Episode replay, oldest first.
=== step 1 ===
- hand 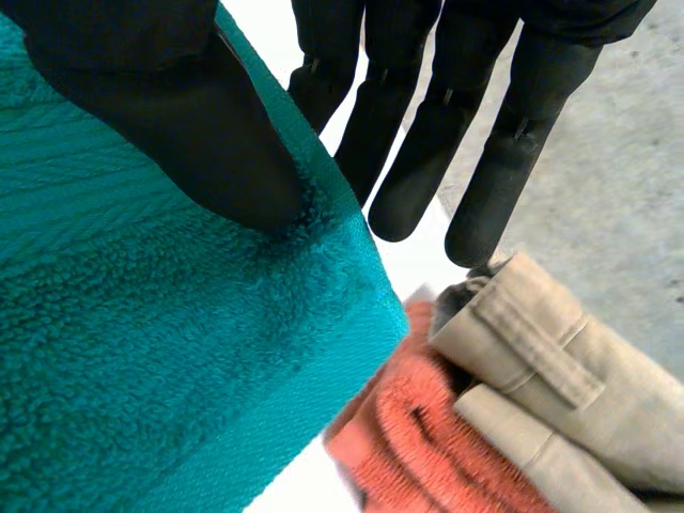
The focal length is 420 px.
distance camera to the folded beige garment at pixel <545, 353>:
0.159 m
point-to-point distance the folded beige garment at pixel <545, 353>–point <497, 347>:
0.018 m
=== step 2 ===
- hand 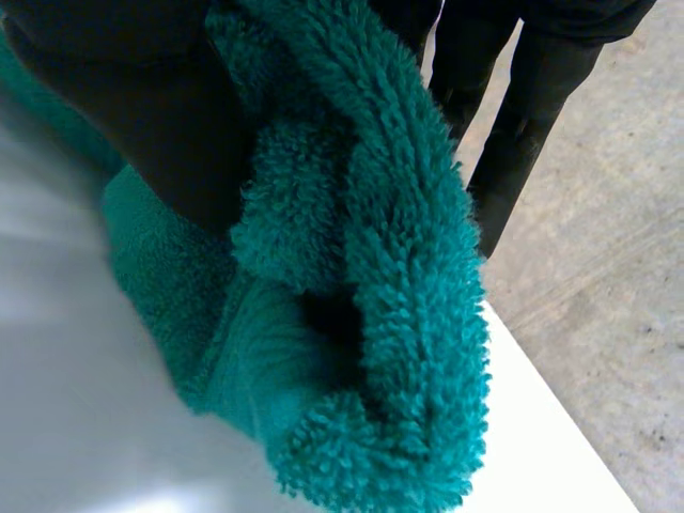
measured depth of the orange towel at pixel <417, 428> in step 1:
0.176 m
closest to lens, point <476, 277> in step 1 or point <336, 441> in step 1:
Point <336, 441> in step 1
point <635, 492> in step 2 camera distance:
0.532 m
